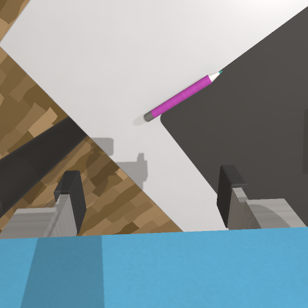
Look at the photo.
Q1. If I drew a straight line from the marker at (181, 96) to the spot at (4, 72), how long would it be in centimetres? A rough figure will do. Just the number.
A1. 118

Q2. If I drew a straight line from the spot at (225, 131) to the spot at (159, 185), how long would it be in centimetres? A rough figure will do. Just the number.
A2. 14

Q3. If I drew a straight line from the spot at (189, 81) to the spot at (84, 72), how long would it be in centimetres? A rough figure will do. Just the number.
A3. 15

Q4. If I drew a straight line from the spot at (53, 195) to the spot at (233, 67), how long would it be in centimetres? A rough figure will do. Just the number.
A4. 137

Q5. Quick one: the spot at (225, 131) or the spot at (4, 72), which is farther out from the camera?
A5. spot at (4, 72)

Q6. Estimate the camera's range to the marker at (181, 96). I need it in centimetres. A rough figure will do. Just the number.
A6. 35

